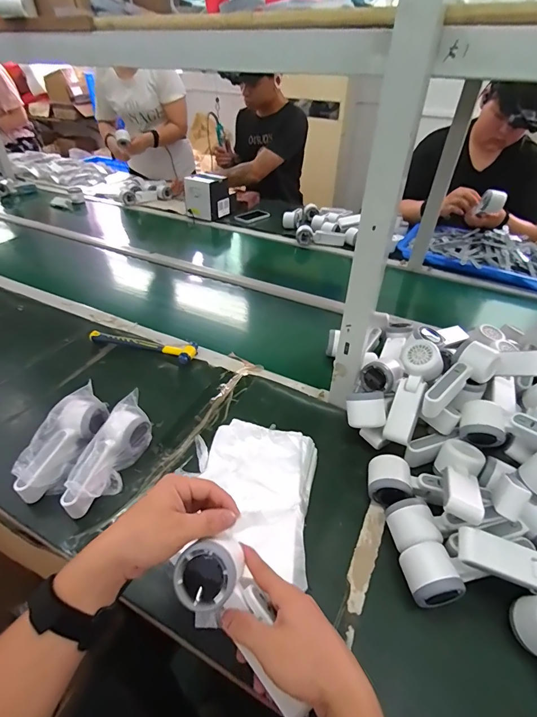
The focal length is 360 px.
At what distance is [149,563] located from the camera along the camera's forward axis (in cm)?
32.8

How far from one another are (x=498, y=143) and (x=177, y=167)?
143.6 centimetres

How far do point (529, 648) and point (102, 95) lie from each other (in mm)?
2327

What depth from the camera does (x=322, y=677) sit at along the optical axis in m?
0.280

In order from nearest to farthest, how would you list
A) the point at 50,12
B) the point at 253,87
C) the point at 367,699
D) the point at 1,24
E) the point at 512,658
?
the point at 367,699 → the point at 512,658 → the point at 50,12 → the point at 1,24 → the point at 253,87

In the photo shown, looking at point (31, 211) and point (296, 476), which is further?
point (31, 211)

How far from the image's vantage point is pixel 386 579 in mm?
456

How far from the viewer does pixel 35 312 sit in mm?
913

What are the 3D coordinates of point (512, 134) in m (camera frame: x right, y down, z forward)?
(0.819, -0.753, 1.220)

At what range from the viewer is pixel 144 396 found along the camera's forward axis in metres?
0.672

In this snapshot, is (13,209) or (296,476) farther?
(13,209)

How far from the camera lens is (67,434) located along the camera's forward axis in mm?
567

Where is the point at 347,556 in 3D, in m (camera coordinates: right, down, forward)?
(0.104, 0.259, 0.475)

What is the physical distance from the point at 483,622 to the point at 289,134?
1.775 metres

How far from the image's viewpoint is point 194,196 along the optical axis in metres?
1.376

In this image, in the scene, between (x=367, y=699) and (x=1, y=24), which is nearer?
(x=367, y=699)

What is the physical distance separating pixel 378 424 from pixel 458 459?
0.119 m

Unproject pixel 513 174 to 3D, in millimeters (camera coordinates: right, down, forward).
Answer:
(908, -683, 1347)

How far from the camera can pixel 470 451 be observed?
1.737 ft

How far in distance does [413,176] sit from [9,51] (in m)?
1.380

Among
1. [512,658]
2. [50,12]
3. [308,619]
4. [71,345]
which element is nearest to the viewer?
[308,619]

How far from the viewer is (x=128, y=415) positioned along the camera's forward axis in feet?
1.857

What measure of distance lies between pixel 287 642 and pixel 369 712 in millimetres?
71
